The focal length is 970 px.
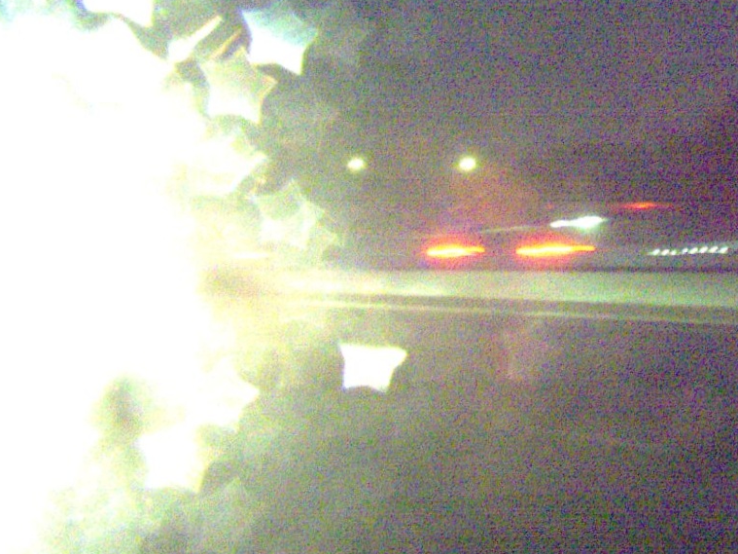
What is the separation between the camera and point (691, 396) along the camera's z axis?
349 inches

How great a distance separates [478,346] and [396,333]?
3.14m

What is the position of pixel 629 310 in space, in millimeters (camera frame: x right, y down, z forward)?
(5034, 650, 18337)

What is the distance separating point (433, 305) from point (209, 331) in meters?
5.52

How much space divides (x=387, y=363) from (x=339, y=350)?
8.02 feet

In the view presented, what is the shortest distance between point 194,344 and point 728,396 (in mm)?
10616

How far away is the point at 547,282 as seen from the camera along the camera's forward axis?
66.7 feet

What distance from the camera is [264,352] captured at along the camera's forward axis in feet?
50.7

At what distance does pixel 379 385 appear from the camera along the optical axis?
36.1 ft

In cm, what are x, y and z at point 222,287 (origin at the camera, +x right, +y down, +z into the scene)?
(-461, 32, 3331)

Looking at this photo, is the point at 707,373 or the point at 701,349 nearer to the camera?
the point at 707,373

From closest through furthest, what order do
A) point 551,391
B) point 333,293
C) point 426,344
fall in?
1. point 551,391
2. point 426,344
3. point 333,293

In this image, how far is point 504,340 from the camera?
1617 centimetres

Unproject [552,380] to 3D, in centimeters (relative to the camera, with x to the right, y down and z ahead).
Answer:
(204, 112, 1064)

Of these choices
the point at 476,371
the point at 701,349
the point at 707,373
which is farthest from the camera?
the point at 701,349

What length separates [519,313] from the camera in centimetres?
2073

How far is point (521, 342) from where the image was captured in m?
15.5

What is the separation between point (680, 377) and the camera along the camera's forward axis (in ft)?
34.3

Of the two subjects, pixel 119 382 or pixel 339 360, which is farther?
pixel 339 360

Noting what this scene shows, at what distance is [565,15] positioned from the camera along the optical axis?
1662 millimetres

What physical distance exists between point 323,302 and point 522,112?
2567 centimetres

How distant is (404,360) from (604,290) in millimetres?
7017

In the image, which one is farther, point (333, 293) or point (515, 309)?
point (333, 293)
